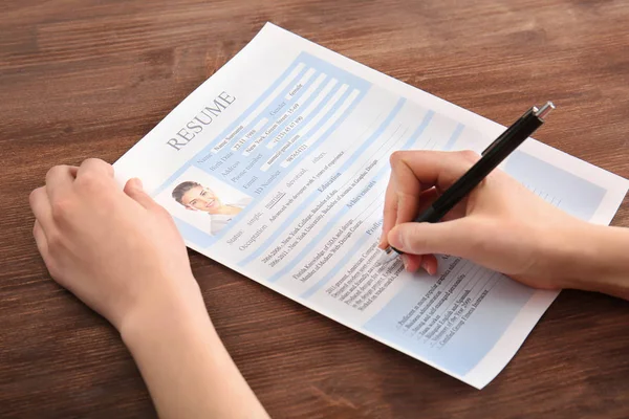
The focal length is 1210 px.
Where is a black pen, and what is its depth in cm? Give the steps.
Pixel: (484, 164)
Opposite edges: (386, 252), (549, 102)
Size in pixels = sqrt((549 - 386)^2 + (252 - 102)^2) = 222 px
Real size: about 13.0 cm
Depth = focal length * real size / size in pixels = 1210 * 13.0 / 222 = 70.9 cm
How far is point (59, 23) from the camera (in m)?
0.884
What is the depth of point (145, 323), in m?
0.702
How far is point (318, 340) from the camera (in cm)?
71.9
